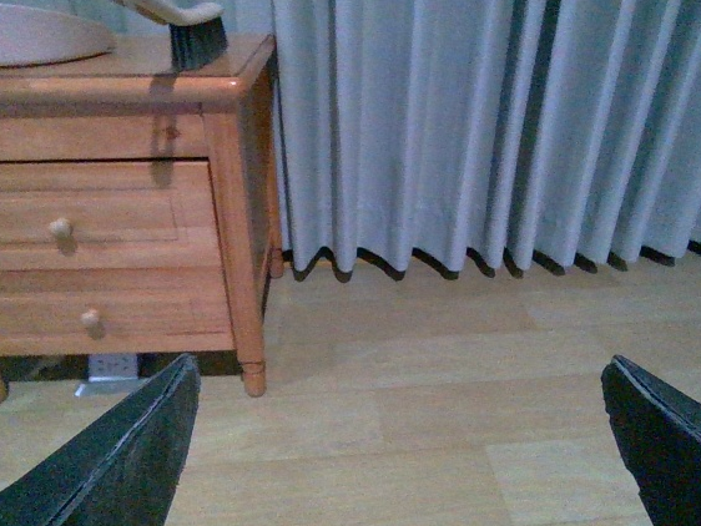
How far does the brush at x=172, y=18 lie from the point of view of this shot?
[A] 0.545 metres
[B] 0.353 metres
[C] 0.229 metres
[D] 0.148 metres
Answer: [A] 0.545 metres
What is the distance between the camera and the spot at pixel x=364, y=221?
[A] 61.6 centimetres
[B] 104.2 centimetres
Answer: [B] 104.2 centimetres
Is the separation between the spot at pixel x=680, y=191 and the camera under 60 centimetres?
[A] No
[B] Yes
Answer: [A] No
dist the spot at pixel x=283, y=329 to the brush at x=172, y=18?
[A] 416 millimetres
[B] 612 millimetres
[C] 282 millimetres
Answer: [B] 612 millimetres
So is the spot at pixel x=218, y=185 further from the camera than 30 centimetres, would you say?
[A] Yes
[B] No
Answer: [A] Yes
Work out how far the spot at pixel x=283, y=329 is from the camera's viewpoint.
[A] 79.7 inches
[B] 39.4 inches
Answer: [B] 39.4 inches
